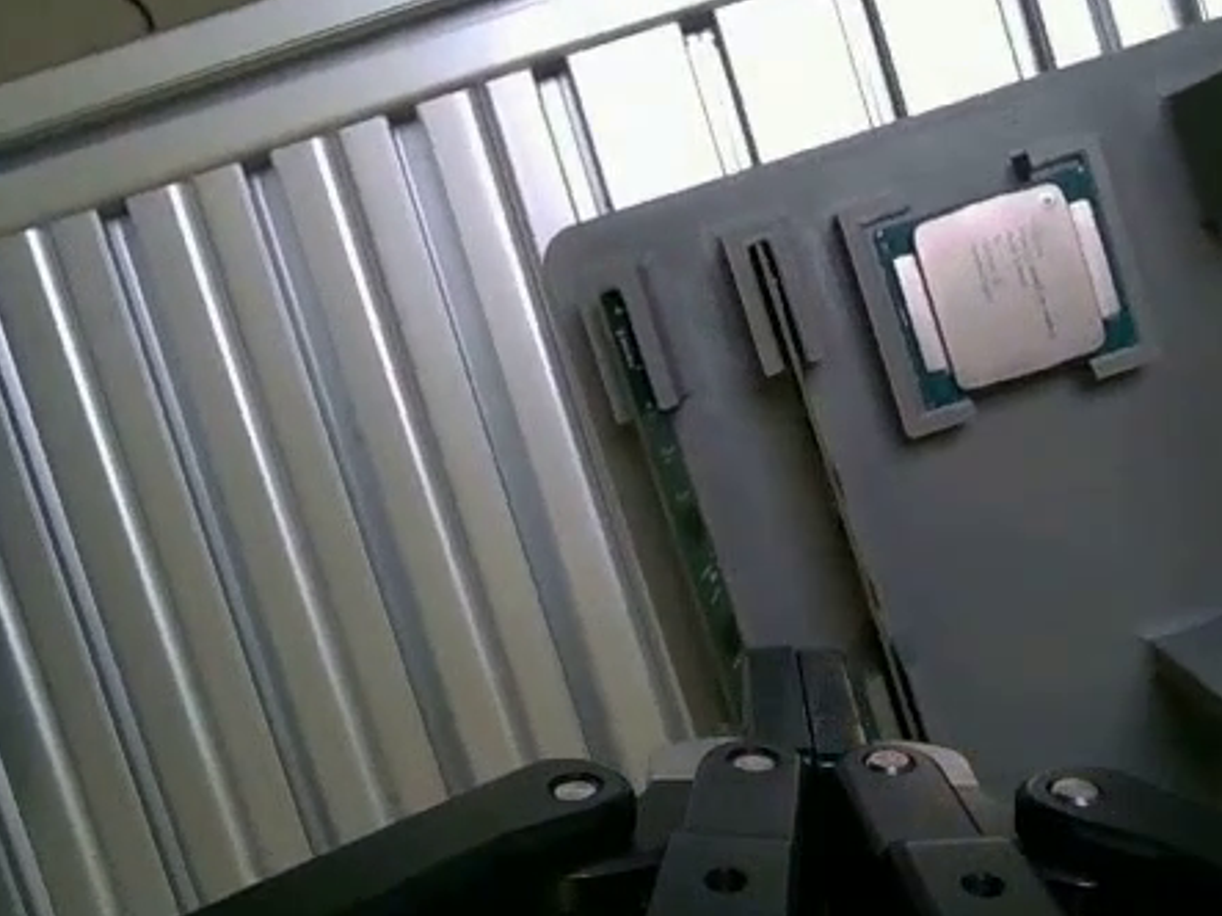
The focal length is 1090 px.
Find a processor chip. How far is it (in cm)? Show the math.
Position in the image: (1019, 302)
Endpoints: (985, 203), (1039, 371)
Apparent size = sqrt((1039 - 985)**2 + (371 - 203)**2) = 176 px
True size ~ 4.2 cm
Depth = focal length * true size / apparent size = 1090 * 4.2 / 176 = 26.0 cm
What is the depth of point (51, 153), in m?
0.288
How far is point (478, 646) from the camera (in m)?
0.290
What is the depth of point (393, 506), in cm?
28.9
